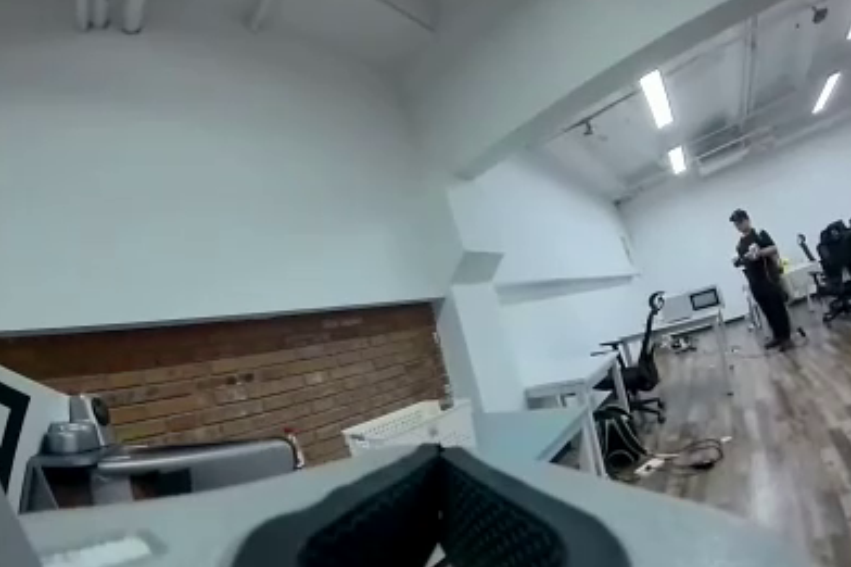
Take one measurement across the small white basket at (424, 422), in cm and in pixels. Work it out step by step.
Actual size ≈ 38.4 cm
Opposite edges: (343, 432), (471, 422)
Size in pixels = √((471 − 343)² + (432 − 422)²) = 128 px
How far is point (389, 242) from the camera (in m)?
1.68
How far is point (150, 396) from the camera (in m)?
0.87
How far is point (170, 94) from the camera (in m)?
1.05
